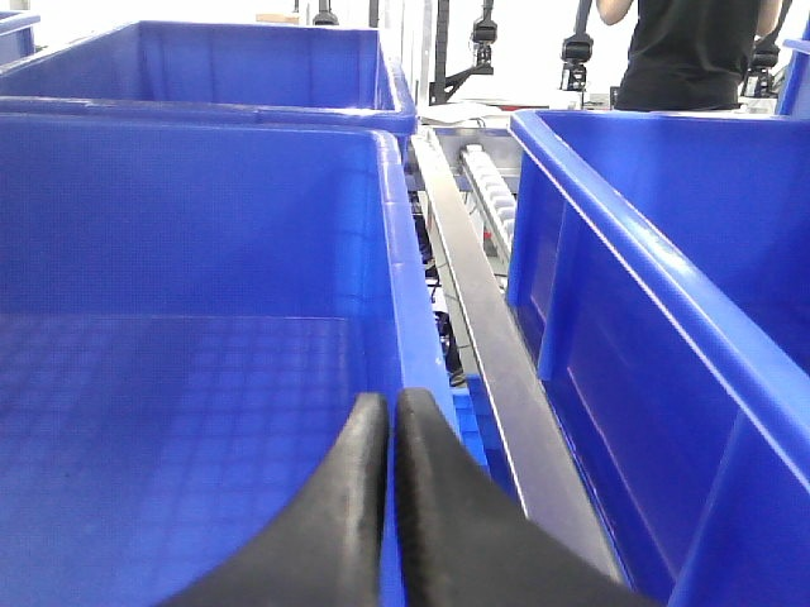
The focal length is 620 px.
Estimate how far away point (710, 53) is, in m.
1.746
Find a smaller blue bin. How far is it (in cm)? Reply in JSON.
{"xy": [200, 72], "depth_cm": 84.1}
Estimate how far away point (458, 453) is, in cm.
9.2
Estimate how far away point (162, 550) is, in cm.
30.9
